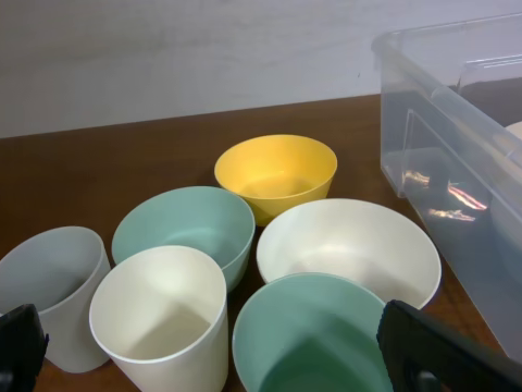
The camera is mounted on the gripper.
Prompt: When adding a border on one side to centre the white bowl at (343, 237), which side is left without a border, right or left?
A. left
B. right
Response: A

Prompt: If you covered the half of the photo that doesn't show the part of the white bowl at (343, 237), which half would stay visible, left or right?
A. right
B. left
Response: A

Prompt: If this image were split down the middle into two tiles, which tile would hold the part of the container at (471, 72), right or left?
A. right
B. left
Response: A

